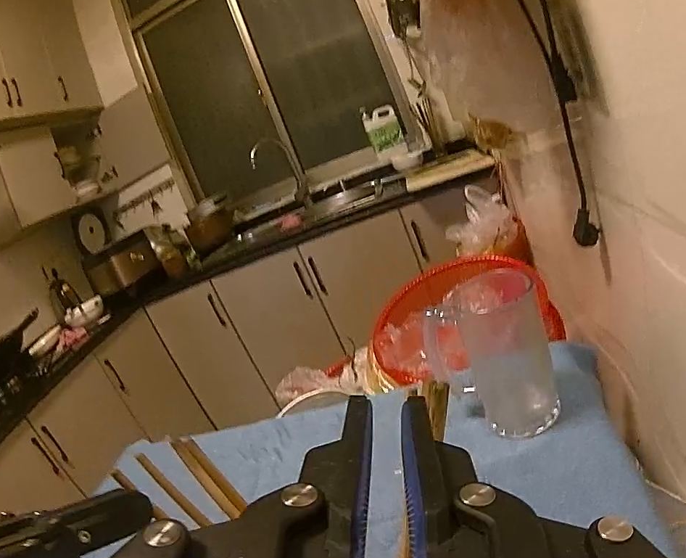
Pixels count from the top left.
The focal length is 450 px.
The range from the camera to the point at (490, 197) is 112.4 centimeters.
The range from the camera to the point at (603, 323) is 64.9 centimeters.
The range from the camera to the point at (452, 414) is 47.0 centimeters.
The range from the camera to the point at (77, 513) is 13.9 centimeters.
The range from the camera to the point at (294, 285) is 156.3 centimeters.
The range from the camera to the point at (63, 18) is 168.6 centimeters.
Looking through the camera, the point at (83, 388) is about 126.5 centimeters away.
